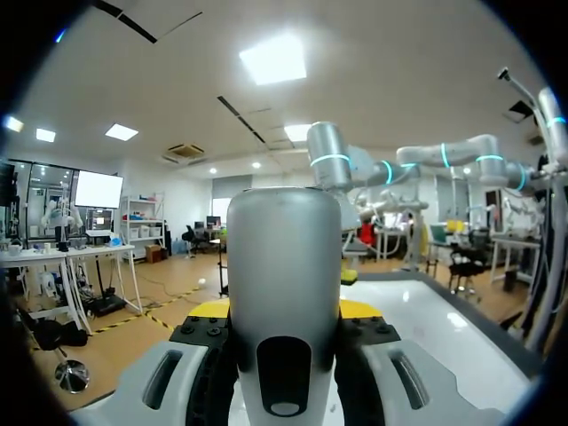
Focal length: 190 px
Say the depth of the spot at pixel (x=403, y=232). Measure in m. Just the number.
=> 3.93
Does the camera see the probe at (x=284, y=257) at a greater distance than the spot at pixel (x=205, y=254)? Write 1 for yes and 0 for no.
=> 0
the depth at the spot at pixel (x=237, y=114)? Measure in m. Just the number.
=> 2.49
